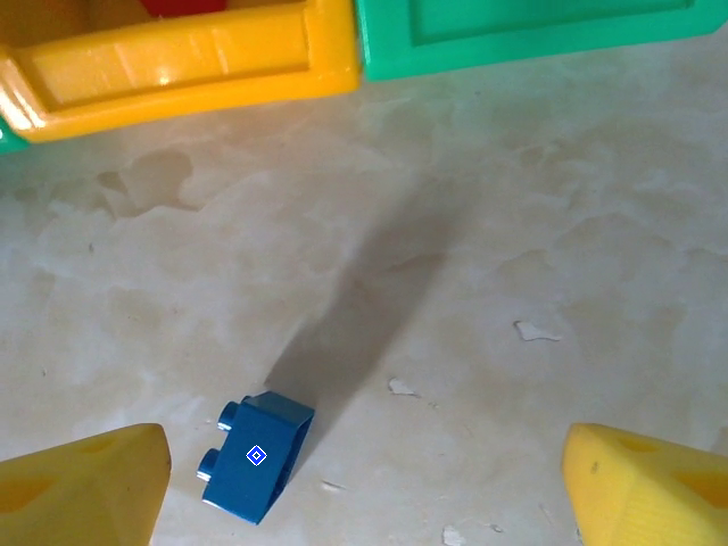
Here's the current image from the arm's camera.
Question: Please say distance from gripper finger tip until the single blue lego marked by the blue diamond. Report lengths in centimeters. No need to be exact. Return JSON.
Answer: {"answer_cm": 6}

